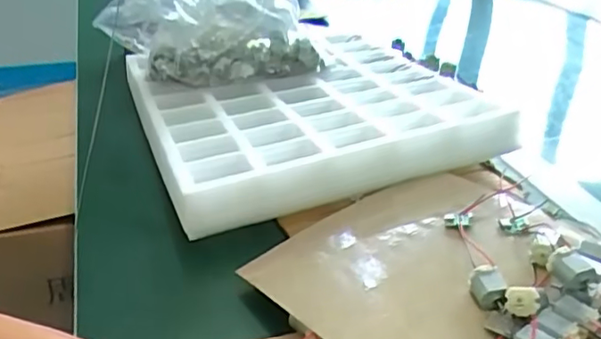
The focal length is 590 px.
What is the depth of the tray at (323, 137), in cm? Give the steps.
Edges: (171, 201), (515, 109)
Real size ≈ 34.7 cm
Apparent size = √((515 − 171)² + (201 − 109)²) = 356 px
Depth = focal length × real size ÷ apparent size = 590 × 34.7 ÷ 356 = 57.5 cm
